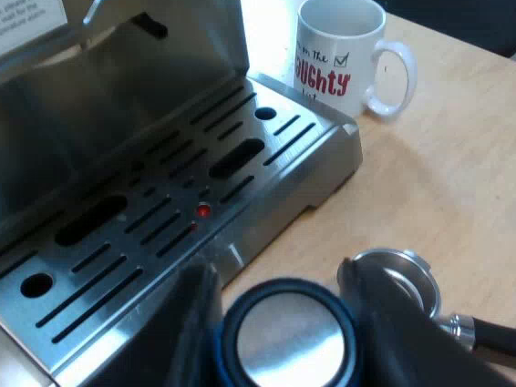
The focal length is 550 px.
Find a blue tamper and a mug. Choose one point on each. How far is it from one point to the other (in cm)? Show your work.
Blue tamper: at (290, 341), depth ≈ 9.3 cm
Mug: at (344, 55), depth ≈ 49.2 cm
Offset in the image plane ≈ 15.5 cm
Depth offset = 49.2 − 9.3 = 39.9 cm
Total distance = √(offset in the image plane² + depth offset²) = √(15.5² + 39.9²) = 42.8 cm
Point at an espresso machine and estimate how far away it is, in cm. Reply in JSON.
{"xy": [148, 223], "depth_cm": 38.0}
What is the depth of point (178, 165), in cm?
42.0
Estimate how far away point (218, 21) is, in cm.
45.8
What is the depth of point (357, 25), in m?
0.541
